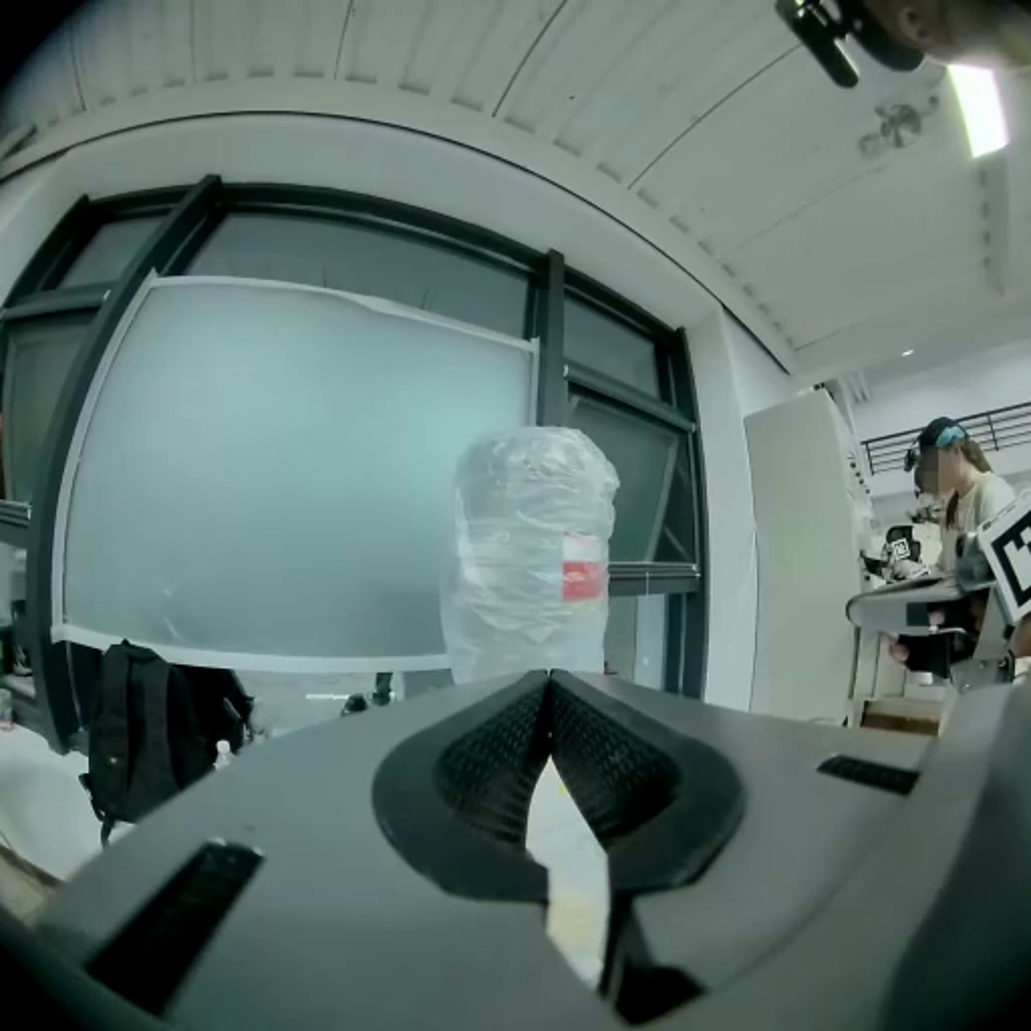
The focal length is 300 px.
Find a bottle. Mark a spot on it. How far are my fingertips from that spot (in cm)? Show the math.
Where the fingertips would meet: at (565, 657), depth ≈ 11.0 cm
Bottle: at (524, 597), depth ≈ 39.0 cm
Forward = object depth - fingertip depth = 39.0 - 11.0 = 28.0 cm
Right of the fingertips ≈ -3.4 cm
Down from the fingertips ≈ 5.1 cm
Distance = √(forward² + right² + down²) = √(28.0² + (-3.4)² + 5.1²) = 28.7 cm
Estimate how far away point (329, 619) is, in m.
0.740
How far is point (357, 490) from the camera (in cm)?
81.3
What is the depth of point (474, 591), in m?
0.403
